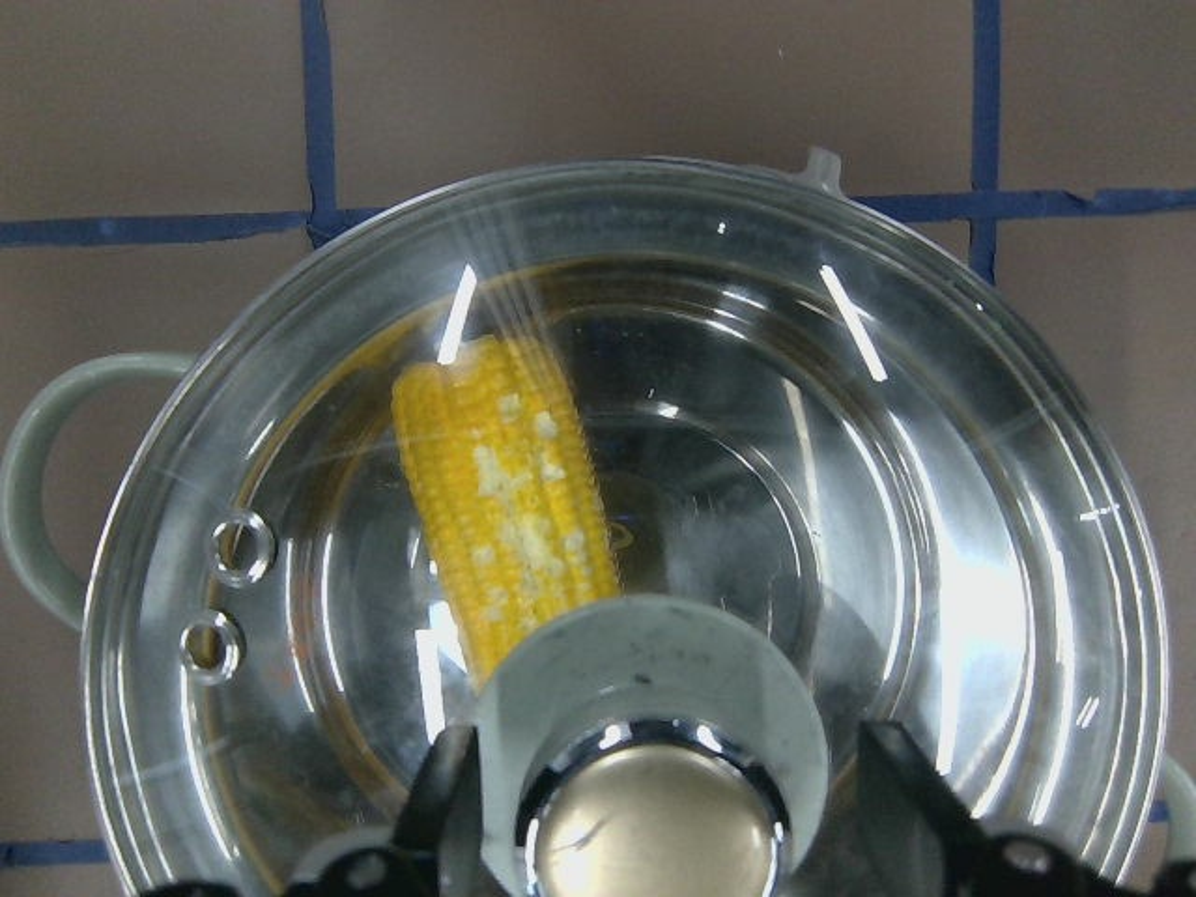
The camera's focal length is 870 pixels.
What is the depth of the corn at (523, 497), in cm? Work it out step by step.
Actual size ≈ 4.9 cm
Edges: (423, 530), (592, 475)
Size in pixels = √((592 − 423)² + (530 − 475)²) = 178 px
Depth = focal length × actual size / size in pixels = 870 × 4.9 / 178 = 23.9 cm
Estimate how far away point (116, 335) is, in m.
0.32
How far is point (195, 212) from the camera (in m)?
0.31
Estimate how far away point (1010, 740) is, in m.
0.22
